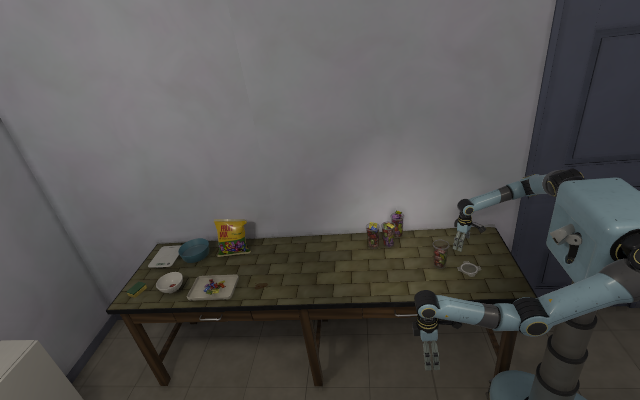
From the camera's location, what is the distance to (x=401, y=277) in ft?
6.475

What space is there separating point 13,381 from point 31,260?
857 mm

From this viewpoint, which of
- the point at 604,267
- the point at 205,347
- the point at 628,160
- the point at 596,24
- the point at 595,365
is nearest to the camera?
the point at 604,267

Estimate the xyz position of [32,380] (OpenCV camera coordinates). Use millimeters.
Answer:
(-1450, 910, 1807)

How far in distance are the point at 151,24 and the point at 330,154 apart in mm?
1152

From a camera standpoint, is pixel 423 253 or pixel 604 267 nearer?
pixel 604 267

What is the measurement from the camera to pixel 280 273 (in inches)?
83.74

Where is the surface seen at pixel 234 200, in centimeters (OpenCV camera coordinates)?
(-55.7, 0.3, 233.3)

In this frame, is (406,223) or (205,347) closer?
(406,223)

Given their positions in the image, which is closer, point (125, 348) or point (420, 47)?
point (420, 47)

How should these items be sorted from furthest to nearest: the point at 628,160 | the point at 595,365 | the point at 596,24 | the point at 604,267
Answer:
1. the point at 595,365
2. the point at 628,160
3. the point at 596,24
4. the point at 604,267

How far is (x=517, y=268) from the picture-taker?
192.4 centimetres

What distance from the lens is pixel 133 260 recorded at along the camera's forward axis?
267.6 centimetres

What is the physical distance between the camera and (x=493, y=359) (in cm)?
230.3

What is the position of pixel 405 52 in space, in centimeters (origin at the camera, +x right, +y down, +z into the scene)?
(43.0, -74.2, 180.2)

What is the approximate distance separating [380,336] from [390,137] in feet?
4.696

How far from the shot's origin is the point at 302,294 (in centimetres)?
195.5

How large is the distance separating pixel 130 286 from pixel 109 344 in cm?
98.6

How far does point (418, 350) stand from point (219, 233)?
5.068 feet

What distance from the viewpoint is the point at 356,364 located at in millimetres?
2393

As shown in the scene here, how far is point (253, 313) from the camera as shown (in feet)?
6.556

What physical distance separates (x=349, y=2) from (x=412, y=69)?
450 millimetres

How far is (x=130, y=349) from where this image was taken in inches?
107.76
